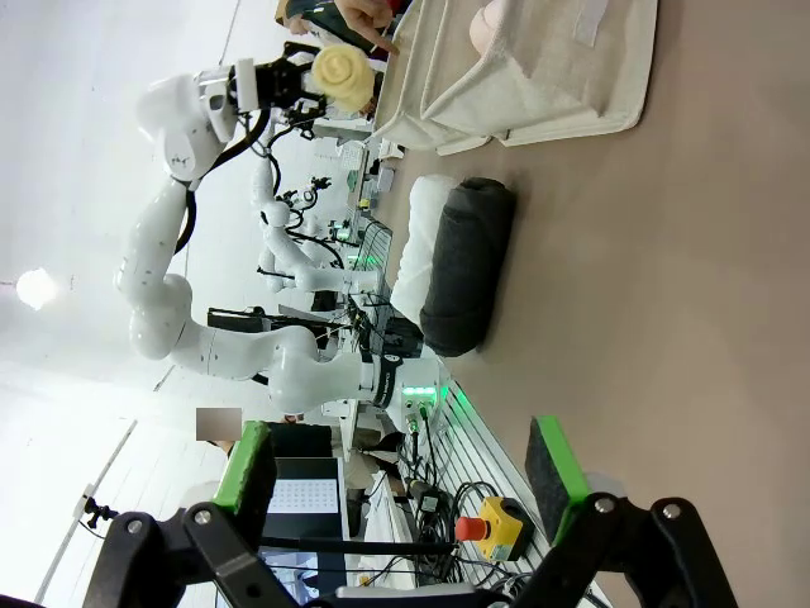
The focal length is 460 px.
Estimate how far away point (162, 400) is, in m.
3.840
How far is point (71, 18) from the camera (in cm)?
307.6
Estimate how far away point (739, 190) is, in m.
0.213
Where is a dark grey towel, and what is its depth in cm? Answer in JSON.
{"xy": [479, 209], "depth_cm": 48.6}
